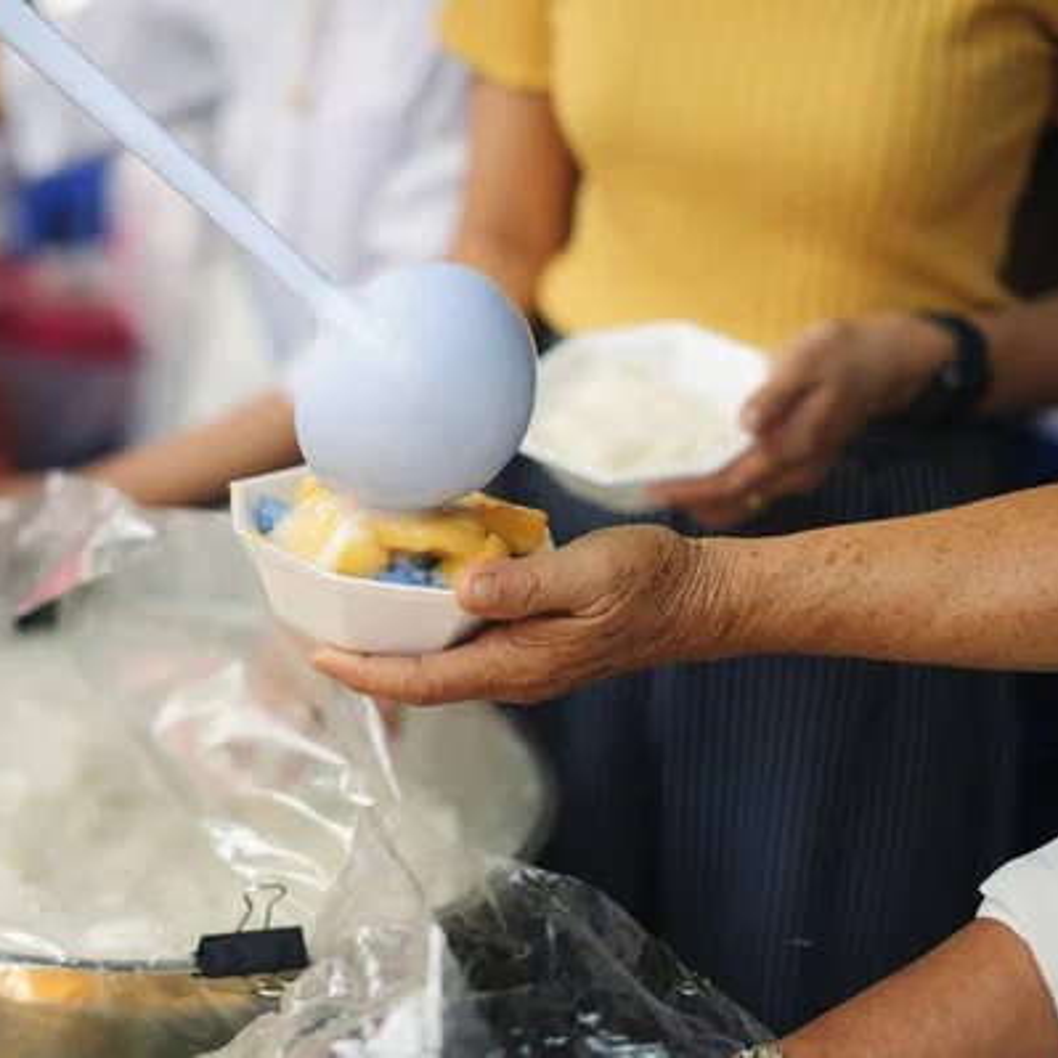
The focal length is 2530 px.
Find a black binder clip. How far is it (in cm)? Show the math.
Position in the image: (253, 945)
Endpoints: (197, 966), (298, 929)
Apparent size = sqrt((298 - 197)^2 + (966 - 929)^2) = 108 px
Physical size ≈ 4.2 cm
Depth = focal length * physical size / apparent size = 2530 * 4.2 / 108 = 98.4 cm
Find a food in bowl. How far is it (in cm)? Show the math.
Position in the image: (396, 536)
Endpoints: (255, 529), (542, 542)
Apparent size = sqrt((542 - 255)^2 + (542 - 529)^2) = 287 px
Physical size ≈ 11.3 cm
Depth = focal length * physical size / apparent size = 2530 * 11.3 / 287 = 99.6 cm
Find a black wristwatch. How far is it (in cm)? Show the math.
Position in the image: (953, 377)
Endpoints: (937, 428), (971, 322)
Apparent size = sqrt((971 - 937)^2 + (428 - 322)^2) = 111 px
Physical size ≈ 5.7 cm
Depth = focal length * physical size / apparent size = 2530 * 5.7 / 111 = 129.9 cm
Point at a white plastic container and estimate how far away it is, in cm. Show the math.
Position in the image: (346, 595)
Endpoints: (232, 515), (446, 648)
Apparent size = sqrt((446 - 232)^2 + (648 - 515)^2) = 252 px
Physical size ≈ 9.9 cm
Depth = focal length * physical size / apparent size = 2530 * 9.9 / 252 = 99.4 cm
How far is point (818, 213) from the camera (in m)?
1.276
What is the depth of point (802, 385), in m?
1.218
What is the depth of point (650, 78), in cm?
129.4
